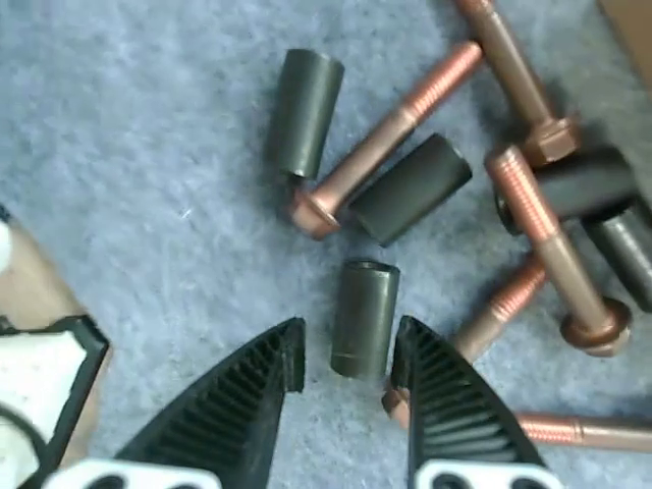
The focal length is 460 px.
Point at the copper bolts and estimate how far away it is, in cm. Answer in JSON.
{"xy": [388, 139], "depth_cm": 13.6}
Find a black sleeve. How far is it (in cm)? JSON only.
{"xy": [365, 316], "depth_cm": 13.8}
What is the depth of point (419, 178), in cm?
13.2
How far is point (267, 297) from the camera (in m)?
0.153
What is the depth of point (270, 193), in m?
0.149
